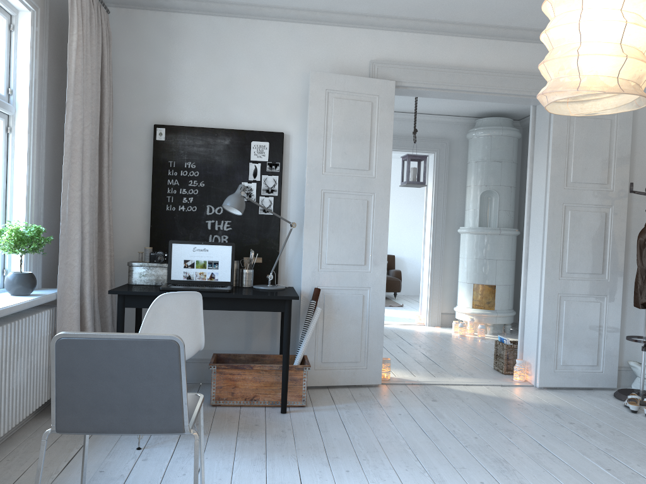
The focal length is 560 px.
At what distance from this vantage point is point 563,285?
4437 mm

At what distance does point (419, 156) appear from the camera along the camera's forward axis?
18.9 feet

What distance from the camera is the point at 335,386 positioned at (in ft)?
14.1

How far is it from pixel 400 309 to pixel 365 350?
4.99 meters

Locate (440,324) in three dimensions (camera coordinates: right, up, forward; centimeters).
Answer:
(157, -97, 750)

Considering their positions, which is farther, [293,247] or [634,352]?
[634,352]

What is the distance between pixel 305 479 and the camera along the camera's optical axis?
8.61 ft

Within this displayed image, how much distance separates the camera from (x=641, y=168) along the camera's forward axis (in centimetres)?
457

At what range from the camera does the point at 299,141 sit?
4.26 m

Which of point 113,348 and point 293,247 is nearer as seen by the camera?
point 113,348

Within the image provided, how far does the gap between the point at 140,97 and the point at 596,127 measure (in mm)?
3525

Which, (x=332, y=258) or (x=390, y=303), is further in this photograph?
(x=390, y=303)

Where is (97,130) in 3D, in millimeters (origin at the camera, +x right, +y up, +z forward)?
(-1499, 808, 3718)

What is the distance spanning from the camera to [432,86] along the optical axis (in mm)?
4325

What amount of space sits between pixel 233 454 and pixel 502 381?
2590 millimetres

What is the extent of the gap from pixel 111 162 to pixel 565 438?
138 inches

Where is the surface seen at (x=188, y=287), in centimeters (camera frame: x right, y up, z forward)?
(-87, -22, 359)

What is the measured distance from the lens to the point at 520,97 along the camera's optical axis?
4443mm

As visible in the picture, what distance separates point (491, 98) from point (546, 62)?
9.58ft

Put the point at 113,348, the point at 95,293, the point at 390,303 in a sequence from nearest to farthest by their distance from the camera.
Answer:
the point at 113,348
the point at 95,293
the point at 390,303

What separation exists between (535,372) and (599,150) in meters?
1.85

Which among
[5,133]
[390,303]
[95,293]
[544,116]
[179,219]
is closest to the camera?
[5,133]

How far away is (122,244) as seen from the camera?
4139 millimetres
